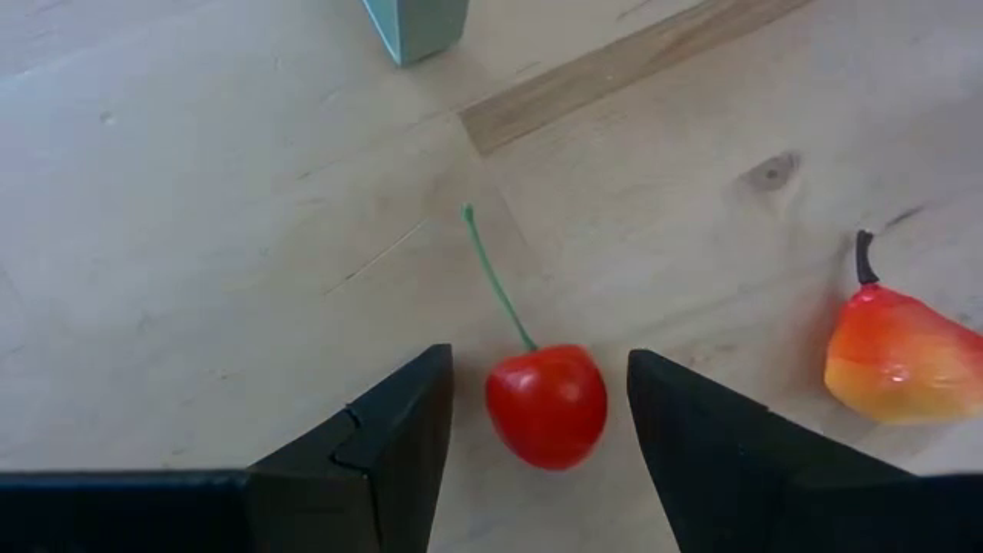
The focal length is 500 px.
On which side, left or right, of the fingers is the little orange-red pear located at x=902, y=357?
right
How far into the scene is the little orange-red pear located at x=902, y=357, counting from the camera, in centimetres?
10.6 centimetres
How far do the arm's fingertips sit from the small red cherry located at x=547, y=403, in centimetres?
1.6 centimetres
